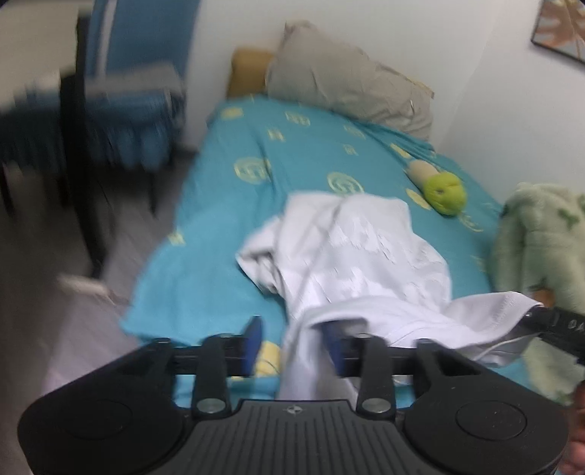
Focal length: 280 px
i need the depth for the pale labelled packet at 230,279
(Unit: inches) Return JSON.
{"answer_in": null}
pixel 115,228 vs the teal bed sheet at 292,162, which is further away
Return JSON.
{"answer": "pixel 115,228"}
